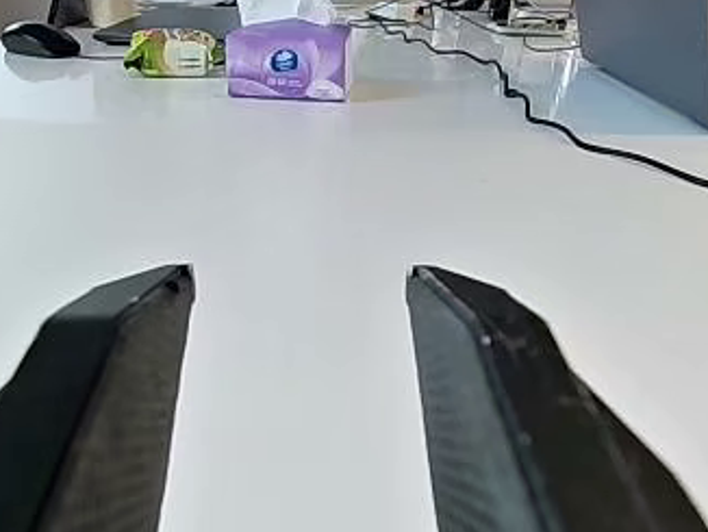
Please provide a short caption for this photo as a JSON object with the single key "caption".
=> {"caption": "An open black gripper above a white tabletop with assorted items in the background"}
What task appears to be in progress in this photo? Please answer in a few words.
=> Possibly preparing to grasp a tabletop item
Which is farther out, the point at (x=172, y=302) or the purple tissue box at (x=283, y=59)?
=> The purple tissue box at (x=283, y=59)
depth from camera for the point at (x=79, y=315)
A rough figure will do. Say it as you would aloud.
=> Seven centimetres
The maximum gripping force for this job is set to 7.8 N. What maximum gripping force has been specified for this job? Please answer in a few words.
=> 7.8 N
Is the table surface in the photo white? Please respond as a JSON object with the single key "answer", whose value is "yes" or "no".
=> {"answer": "yes"}
